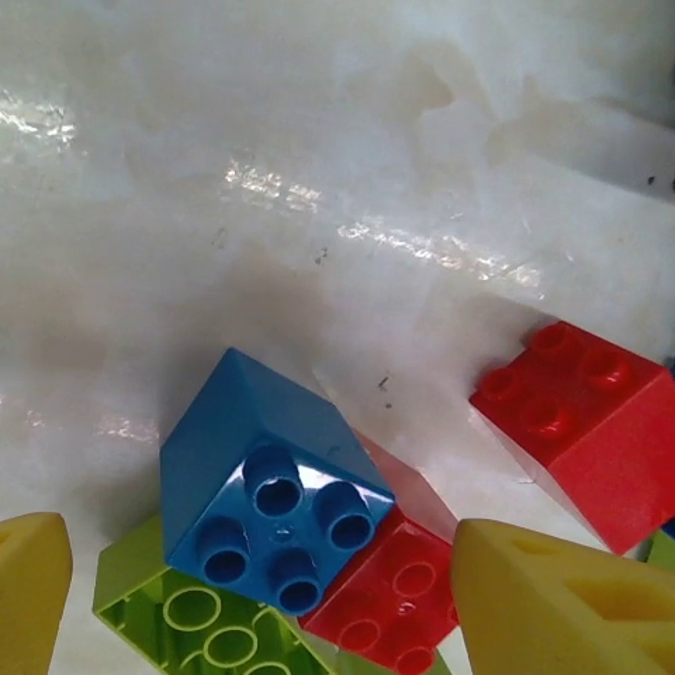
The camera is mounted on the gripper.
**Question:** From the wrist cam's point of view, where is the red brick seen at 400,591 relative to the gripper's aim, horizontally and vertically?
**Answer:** right: 28 millimetres and down: 21 millimetres

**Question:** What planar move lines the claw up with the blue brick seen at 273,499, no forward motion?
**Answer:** right: 2 millimetres and up: 4 millimetres

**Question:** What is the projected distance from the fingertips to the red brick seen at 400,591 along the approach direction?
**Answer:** 8 millimetres

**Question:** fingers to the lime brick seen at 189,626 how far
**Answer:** 45 millimetres

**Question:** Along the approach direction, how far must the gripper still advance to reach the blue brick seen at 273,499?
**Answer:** 6 millimetres

